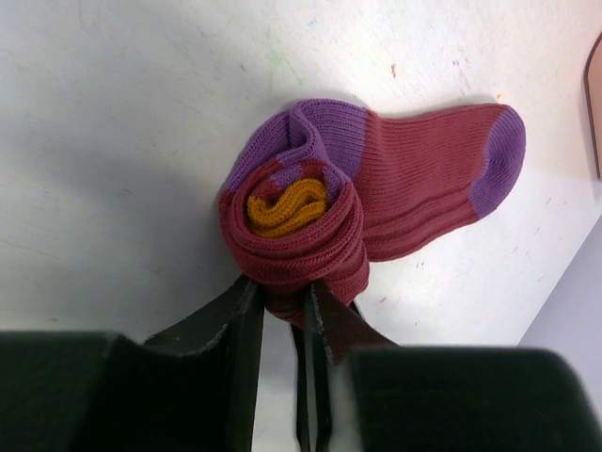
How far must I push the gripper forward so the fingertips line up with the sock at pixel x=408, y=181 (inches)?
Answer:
2.2 inches more.
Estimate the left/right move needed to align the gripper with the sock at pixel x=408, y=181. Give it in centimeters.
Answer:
Probably 6.1 centimeters to the right.
